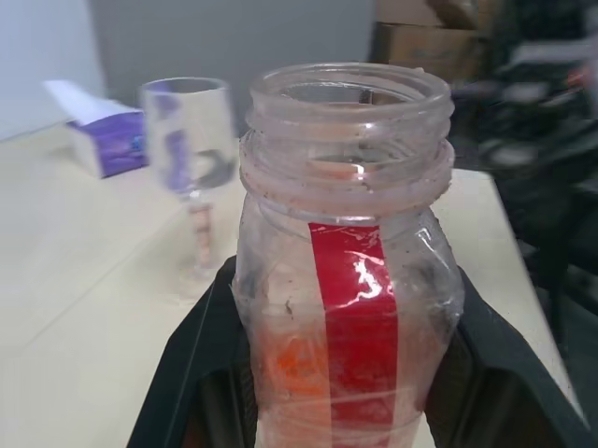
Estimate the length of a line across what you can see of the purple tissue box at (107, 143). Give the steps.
Physical size: about 7.5 cm
Endpoints: (104, 119), (113, 174)
Size in pixels = sqrt((113 - 104)^2 + (174 - 119)^2) = 56 px
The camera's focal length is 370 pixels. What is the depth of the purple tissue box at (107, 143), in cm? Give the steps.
Depth = focal length * physical size / size in pixels = 370 * 7.5 / 56 = 49.6 cm
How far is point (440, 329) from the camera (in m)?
0.062
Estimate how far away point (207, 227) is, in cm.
30.5
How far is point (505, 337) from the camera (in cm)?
6.1
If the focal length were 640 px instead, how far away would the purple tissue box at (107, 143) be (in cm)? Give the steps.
Depth = focal length * physical size / size in pixels = 640 * 7.5 / 56 = 85.7 cm
